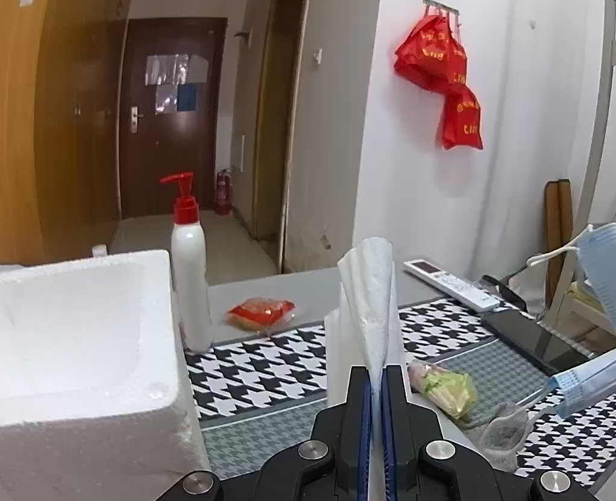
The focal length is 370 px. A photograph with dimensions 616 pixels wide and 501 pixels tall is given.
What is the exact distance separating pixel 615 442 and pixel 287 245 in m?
2.148

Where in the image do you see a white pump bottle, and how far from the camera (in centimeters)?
(190, 276), 37.9 centimeters

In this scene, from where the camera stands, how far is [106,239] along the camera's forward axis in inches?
104.23

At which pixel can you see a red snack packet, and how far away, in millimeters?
[259,311], 462 millimeters

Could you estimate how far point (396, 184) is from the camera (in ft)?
5.019

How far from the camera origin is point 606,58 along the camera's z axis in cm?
90.5

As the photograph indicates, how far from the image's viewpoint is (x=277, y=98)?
2.644 m

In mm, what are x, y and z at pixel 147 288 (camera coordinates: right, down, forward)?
(-98, 21, 210)

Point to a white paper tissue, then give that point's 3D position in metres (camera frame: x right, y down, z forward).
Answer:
(367, 307), at (0.020, 0.020, 0.126)

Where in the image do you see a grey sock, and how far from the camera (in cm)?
(503, 430), 26.9 cm

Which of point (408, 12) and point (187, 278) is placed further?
point (408, 12)

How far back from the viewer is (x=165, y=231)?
10.562ft

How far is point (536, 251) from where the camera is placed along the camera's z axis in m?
2.107

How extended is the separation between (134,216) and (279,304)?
3.635 meters

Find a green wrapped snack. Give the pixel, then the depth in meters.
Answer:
(446, 389), 0.311 meters

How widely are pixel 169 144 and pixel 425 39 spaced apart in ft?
9.641

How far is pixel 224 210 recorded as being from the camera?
373.9 centimetres

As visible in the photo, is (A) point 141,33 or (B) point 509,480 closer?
(B) point 509,480

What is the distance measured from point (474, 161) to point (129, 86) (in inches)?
127.32

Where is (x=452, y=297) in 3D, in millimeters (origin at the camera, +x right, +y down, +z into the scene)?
(230, 75, 560)

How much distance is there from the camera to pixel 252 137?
2.930 m

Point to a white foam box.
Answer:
(38,374)

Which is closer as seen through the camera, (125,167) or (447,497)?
(447,497)
